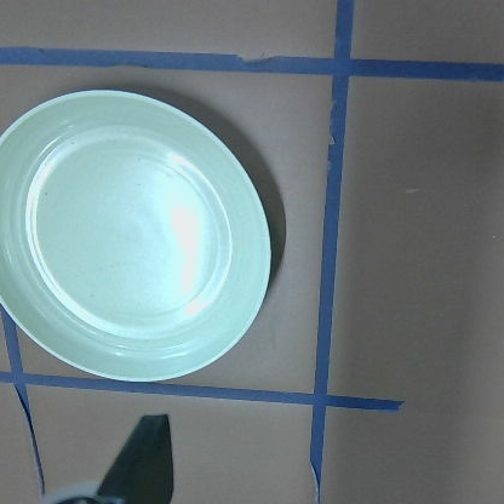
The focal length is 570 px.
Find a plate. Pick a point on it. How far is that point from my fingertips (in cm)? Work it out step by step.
Where the fingertips would meet: at (339, 426), depth ≈ 15.9 cm
Plate: at (121, 229), depth ≈ 38.9 cm
Ahead = object depth − fingertip depth = 38.9 − 15.9 = 23.0 cm
Right of the fingertips ≈ -13.3 cm
Down from the fingertips ≈ -8.0 cm
Straight-line distance = √(ahead² + right² + down²) = √(23.0² + (-13.3)² + (-8.0)²) = 27.7 cm
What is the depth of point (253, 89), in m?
0.35
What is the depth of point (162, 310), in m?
0.41
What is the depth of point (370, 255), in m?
0.39
